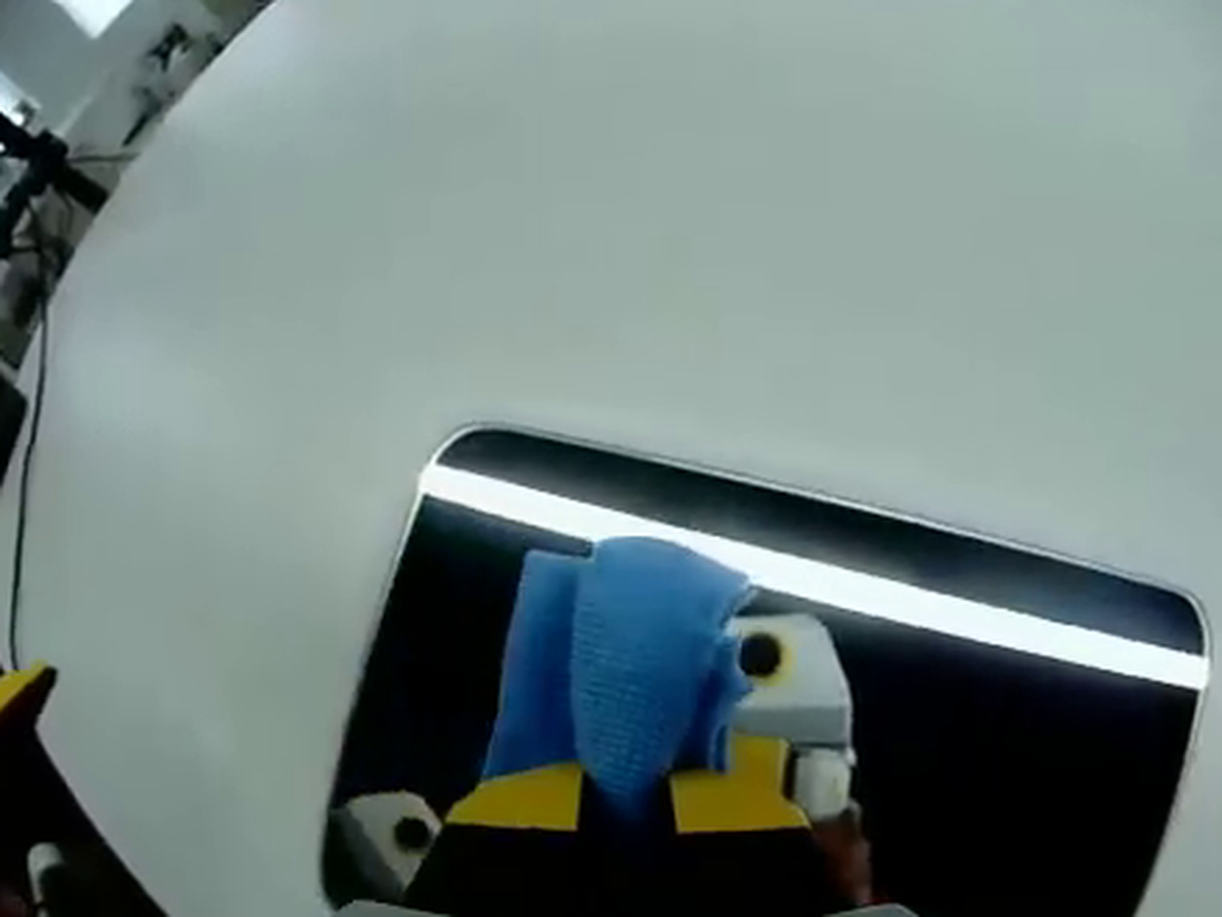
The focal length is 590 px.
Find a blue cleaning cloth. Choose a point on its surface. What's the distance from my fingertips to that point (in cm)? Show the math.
Where the fingertips would meet: pixel (651, 742), depth ~ 12.8 cm
Blue cleaning cloth: pixel (623, 679), depth ~ 10.2 cm
Forward = object depth - fingertip depth = 10.2 - 12.8 = -2.6 cm
Right of the fingertips ~ -0.8 cm
Down from the fingertips ~ -2.4 cm
Total distance = sqrt(forward**2 + right**2 + down**2) = sqrt((-2.6)**2 + (-0.8)**2 + (-2.4)**2) = 3.6 cm
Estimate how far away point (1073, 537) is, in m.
0.117
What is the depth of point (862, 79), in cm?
17.1
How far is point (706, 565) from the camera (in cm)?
11.2
